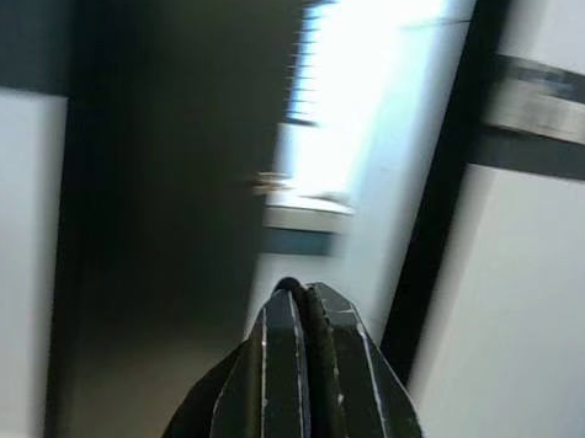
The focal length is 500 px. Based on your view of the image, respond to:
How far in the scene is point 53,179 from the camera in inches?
29.35

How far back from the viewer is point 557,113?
105.2 cm

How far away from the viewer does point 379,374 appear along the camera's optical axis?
7.6cm

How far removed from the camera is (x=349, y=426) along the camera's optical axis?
0.220ft

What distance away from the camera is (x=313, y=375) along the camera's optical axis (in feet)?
0.256

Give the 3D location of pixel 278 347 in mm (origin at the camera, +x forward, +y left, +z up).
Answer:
(79, 2, -20)

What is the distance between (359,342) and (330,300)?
0.035 feet

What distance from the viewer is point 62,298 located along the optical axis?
0.813 metres

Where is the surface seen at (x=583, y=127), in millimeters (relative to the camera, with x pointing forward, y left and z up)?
(1078, -607, 191)

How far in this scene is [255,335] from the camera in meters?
0.082

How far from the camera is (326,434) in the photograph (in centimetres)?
7.0

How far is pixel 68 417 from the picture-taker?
84.2cm

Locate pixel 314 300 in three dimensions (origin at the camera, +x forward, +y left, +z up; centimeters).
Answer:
(8.9, -0.4, -1.5)
